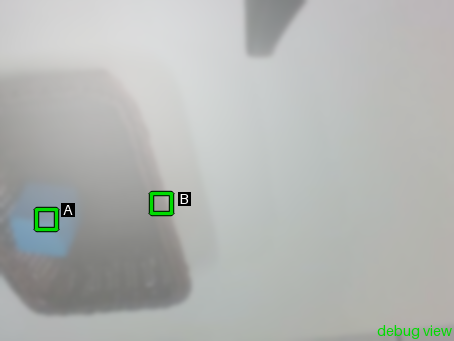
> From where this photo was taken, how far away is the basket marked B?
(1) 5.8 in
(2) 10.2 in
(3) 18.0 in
(3) 18.0 in
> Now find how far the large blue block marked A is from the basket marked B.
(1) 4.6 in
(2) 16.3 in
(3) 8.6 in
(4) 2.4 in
(1) 4.6 in
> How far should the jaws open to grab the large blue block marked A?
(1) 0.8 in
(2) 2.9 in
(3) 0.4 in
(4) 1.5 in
(2) 2.9 in
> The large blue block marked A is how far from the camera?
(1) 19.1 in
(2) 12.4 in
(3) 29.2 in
(1) 19.1 in
